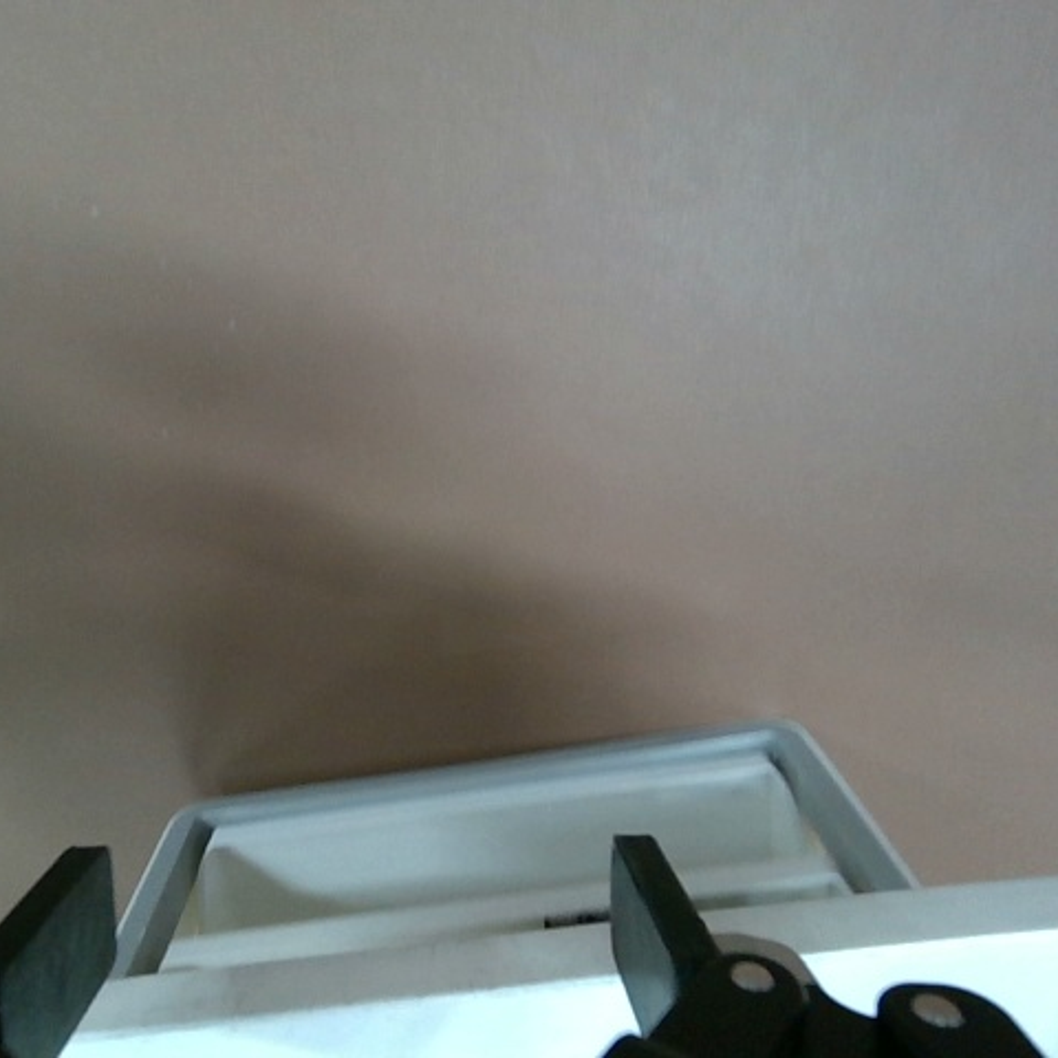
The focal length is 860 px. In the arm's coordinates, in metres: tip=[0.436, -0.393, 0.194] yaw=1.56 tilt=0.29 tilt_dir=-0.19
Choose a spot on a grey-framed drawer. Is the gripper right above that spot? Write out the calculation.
Grey-framed drawer: pixel (479, 851)
Where the gripper would land: (420, 513)
Error right in the image ≈ 0.024 m
Error up in the image ≈ -0.144 m
Image right, in the arm's axes = (cos(yaw), sin(yaw)) = (cos(1.56), sin(1.56)) = (0.011, 1.000)
Image up, in the arm's axes = (-sin(yaw), cos(yaw)) = (-1.000, 0.011)
Move = error right × image right + error up × image up = 0.024 × (0.011, 1.000) + (-0.144) × (-1.000, 0.011) = (0.144, 0.022) m
Target = tip + move = (0.436, -0.393) + (0.144, 0.022) = (0.580, -0.371) m
Distance to move = √(0.144² + 0.022²) = 0.146 m
Lined up (within 0.02 m)? 0.146 ≥ 0.02, so no
